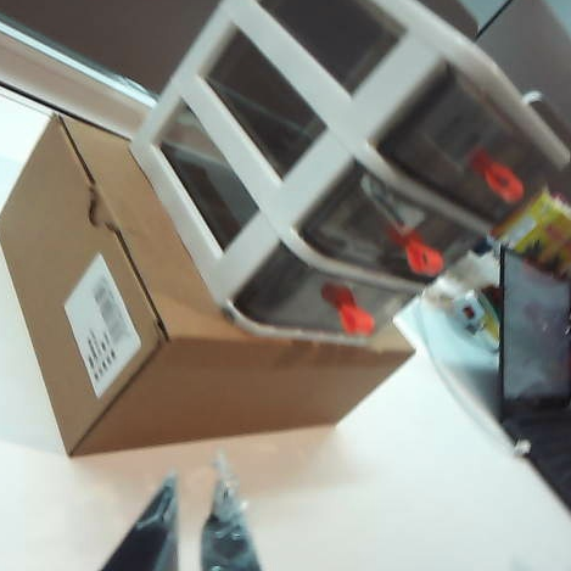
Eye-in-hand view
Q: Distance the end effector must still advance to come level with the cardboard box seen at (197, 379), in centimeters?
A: 15.1 centimeters.
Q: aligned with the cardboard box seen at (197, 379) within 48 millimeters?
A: No.
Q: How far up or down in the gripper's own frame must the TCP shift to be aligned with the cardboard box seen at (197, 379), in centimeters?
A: Down by 9.6 centimeters.
